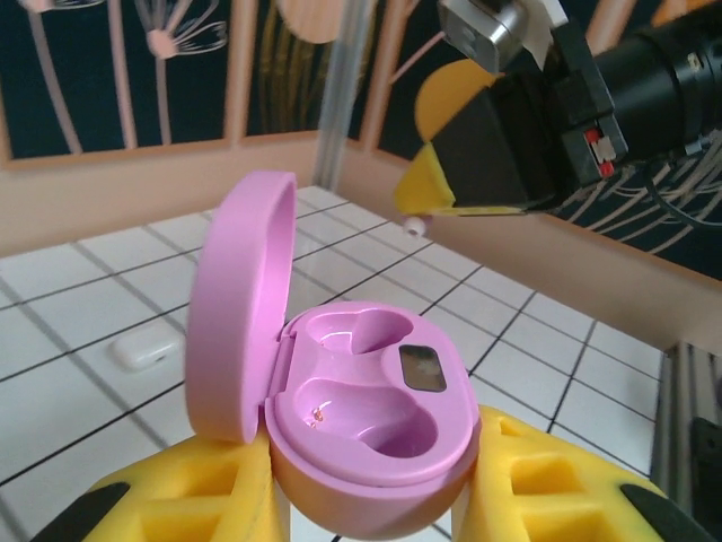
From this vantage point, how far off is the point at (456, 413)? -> That's 7.9 centimeters.
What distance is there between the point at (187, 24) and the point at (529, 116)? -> Estimated: 56.5 centimeters.
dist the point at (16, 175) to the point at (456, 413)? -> It's about 60.9 centimeters.
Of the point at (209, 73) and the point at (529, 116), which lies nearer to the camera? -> The point at (529, 116) is nearer the lens.
